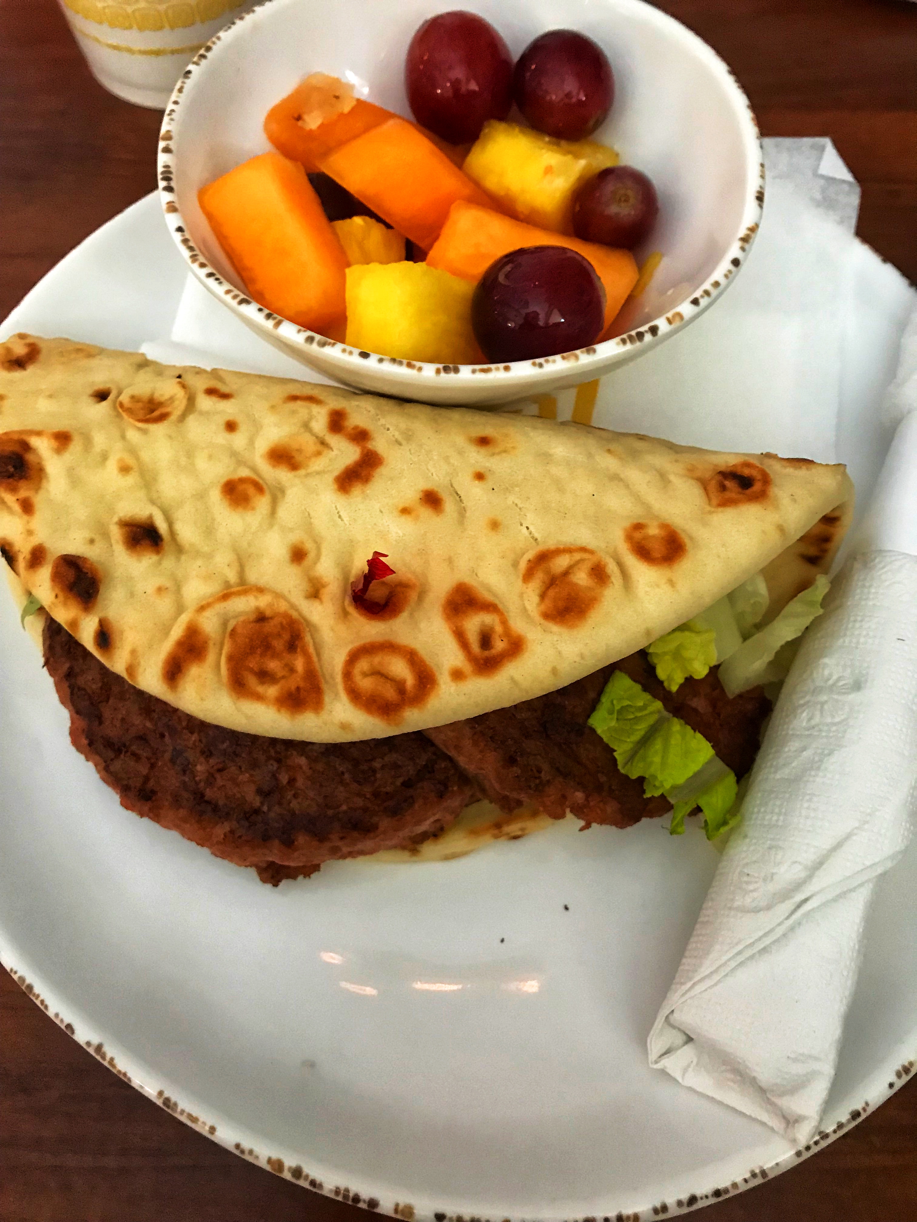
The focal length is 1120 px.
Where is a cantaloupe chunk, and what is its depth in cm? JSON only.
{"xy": [512, 235], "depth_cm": 21.7}
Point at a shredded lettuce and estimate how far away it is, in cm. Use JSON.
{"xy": [709, 634], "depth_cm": 21.6}
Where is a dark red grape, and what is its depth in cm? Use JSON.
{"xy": [537, 304], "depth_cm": 19.9}
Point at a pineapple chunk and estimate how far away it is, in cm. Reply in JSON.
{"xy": [535, 172], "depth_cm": 22.5}
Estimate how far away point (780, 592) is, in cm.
23.4
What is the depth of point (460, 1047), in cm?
20.4
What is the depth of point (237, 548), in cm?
20.1
